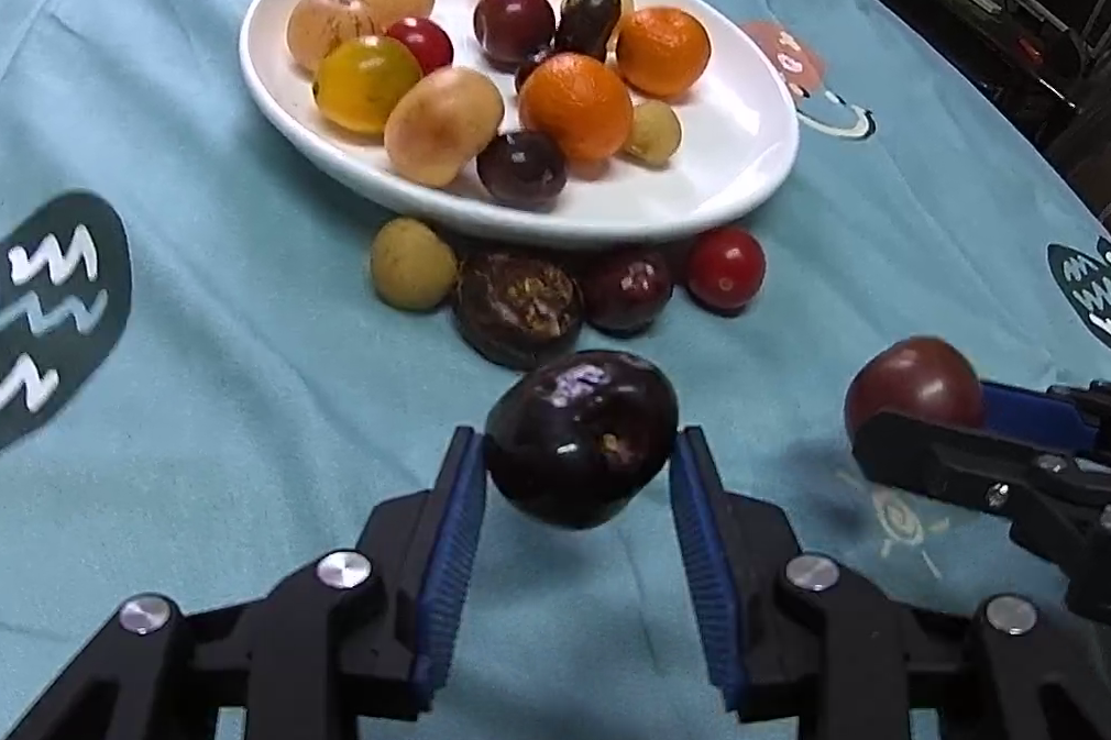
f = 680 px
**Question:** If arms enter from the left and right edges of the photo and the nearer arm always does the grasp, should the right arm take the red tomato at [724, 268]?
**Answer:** Yes

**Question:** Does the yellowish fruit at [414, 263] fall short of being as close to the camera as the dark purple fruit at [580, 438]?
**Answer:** Yes

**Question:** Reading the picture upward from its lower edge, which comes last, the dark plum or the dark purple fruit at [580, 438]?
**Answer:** The dark plum

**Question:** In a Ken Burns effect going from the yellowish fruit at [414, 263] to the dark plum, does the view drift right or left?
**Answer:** Right

